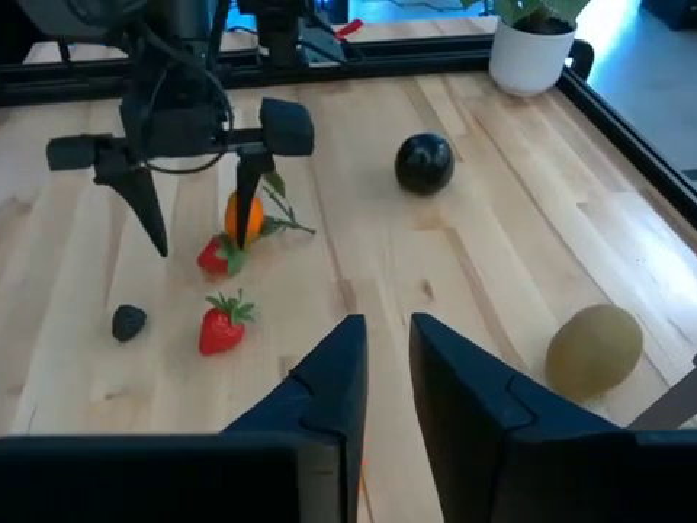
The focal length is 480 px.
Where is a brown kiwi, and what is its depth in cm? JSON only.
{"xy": [596, 346], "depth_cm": 31.0}
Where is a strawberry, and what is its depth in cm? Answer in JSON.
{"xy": [221, 326], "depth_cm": 33.7}
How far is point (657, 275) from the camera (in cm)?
40.9
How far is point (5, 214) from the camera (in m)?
0.448
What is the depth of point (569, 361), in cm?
31.5
